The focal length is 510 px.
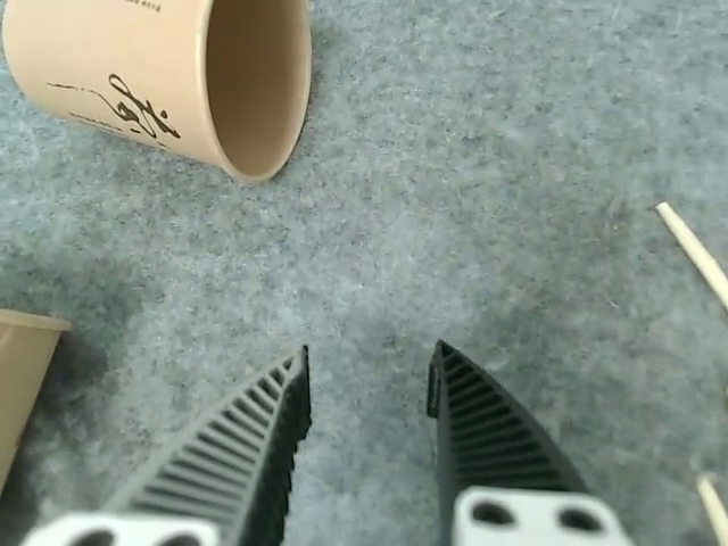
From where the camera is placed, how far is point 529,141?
198 millimetres

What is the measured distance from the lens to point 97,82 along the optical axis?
15.9cm

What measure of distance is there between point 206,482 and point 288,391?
28 mm

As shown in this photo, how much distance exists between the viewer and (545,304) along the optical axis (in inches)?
7.00

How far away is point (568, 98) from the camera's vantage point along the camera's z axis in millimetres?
203

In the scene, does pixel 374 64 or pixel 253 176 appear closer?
pixel 253 176

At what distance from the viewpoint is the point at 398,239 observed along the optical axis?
18.8cm

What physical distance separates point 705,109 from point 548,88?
0.060 m

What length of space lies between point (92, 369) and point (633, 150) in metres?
0.211

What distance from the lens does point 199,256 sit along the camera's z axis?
0.189 m

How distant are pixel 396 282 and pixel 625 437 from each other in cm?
8.8

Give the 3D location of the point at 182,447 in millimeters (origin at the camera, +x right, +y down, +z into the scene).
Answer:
(-32, 31, 92)

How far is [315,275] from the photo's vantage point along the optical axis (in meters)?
0.185

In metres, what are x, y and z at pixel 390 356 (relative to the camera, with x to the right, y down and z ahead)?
(0.009, 0.028, 0.175)

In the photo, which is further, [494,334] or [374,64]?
[374,64]

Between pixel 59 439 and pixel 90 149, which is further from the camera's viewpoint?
pixel 90 149

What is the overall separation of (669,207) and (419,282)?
94mm

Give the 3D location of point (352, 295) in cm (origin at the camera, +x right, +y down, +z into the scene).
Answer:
(-0.4, 0.7, 18.2)

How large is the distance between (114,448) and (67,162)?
11.4 centimetres

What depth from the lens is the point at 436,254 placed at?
186 mm

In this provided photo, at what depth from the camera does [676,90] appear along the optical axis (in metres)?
0.202
